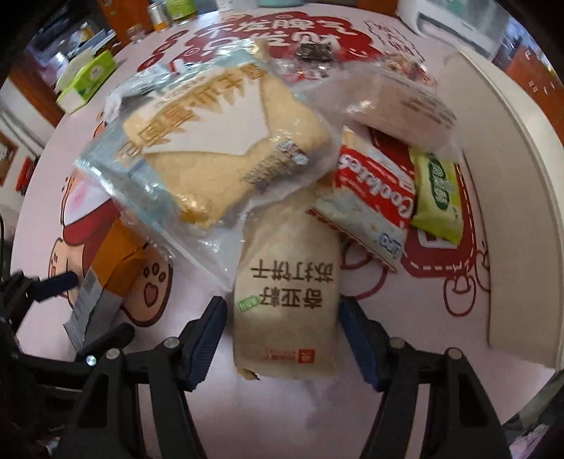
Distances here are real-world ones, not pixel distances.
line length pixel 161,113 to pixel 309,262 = 0.115 m
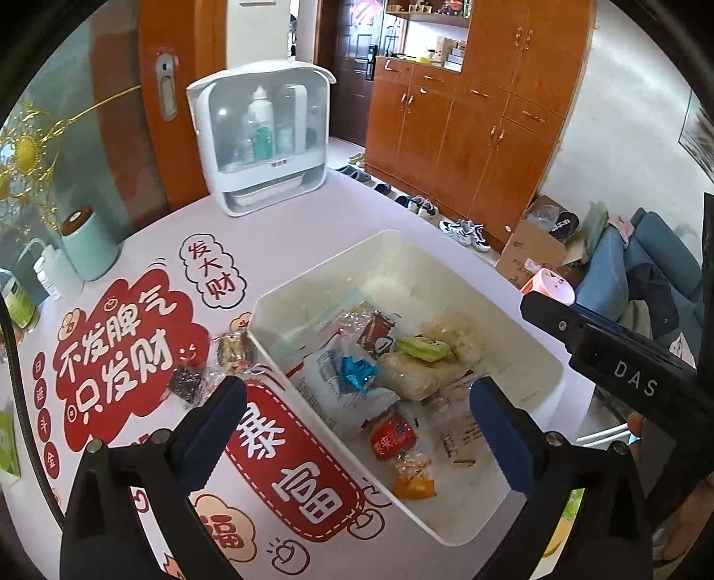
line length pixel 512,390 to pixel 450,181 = 1.666 m
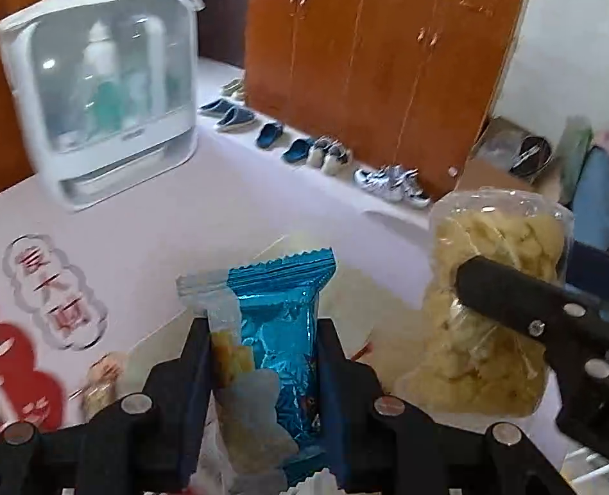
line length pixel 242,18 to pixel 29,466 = 2.921 m
